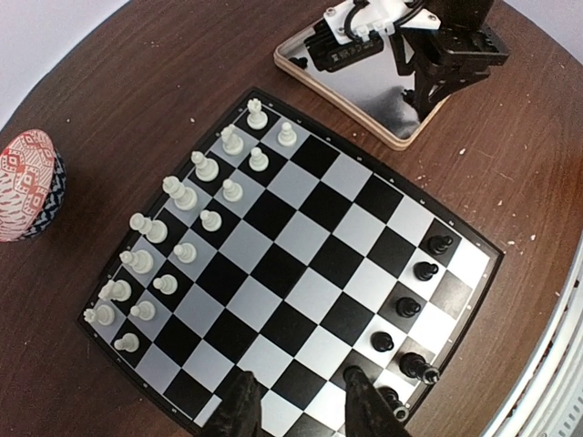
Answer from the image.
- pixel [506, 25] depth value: 0.330m
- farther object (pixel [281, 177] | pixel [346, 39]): Pixel [281, 177]
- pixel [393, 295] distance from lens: 0.226m
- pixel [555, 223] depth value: 0.256m
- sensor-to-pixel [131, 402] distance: 0.219m
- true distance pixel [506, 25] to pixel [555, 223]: 0.321m
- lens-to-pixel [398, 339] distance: 0.218m
